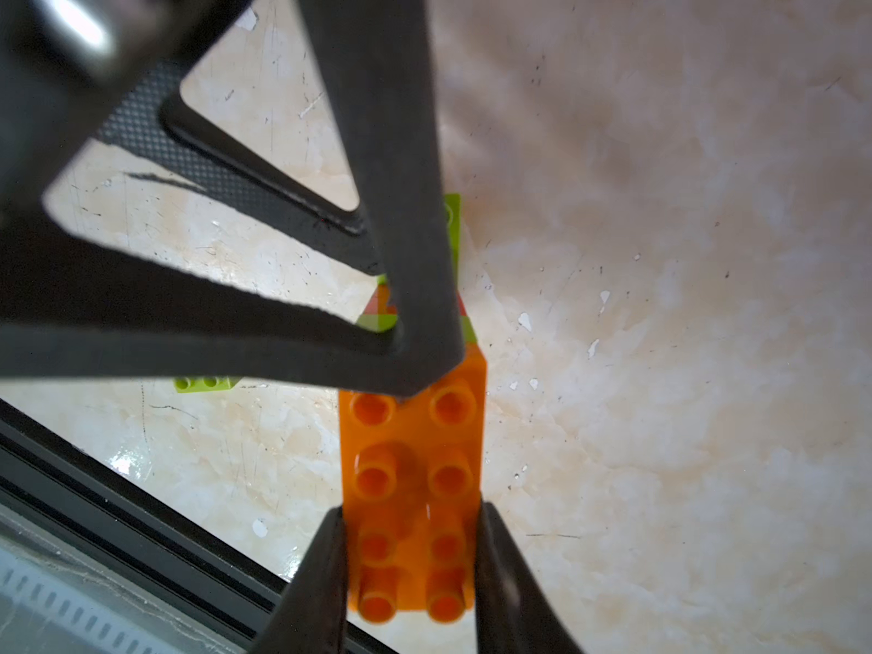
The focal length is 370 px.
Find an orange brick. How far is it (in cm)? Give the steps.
Pixel: (409, 442)
Endpoints: (343, 483), (479, 483)
Size in pixels = 479 - 343 = 136 px
True size: about 3.0 cm
Depth = focal length * true size / size in pixels = 370 * 3.0 / 136 = 8.2 cm
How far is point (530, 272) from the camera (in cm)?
19.8
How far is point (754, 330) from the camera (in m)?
0.200
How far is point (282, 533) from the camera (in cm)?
24.7
